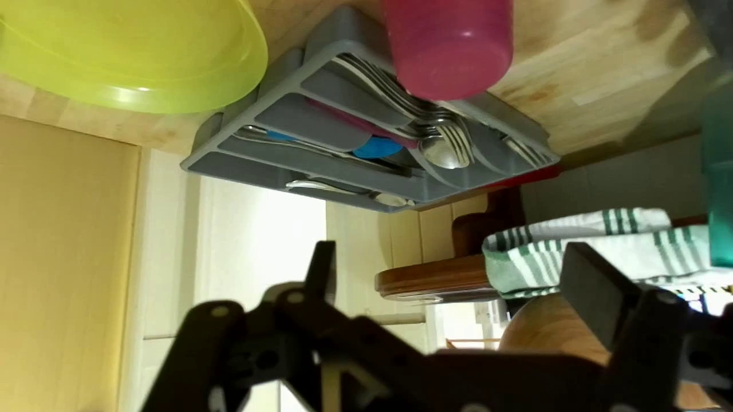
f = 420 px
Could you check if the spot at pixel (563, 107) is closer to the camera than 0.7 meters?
yes
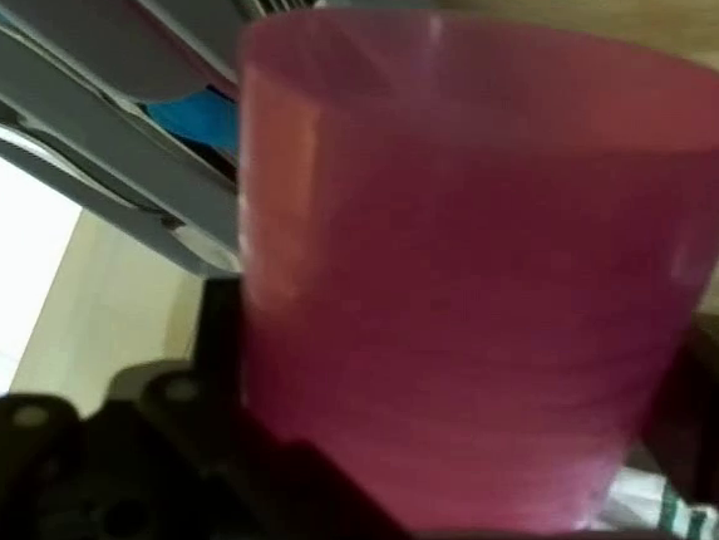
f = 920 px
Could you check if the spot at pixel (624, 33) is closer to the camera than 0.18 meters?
no
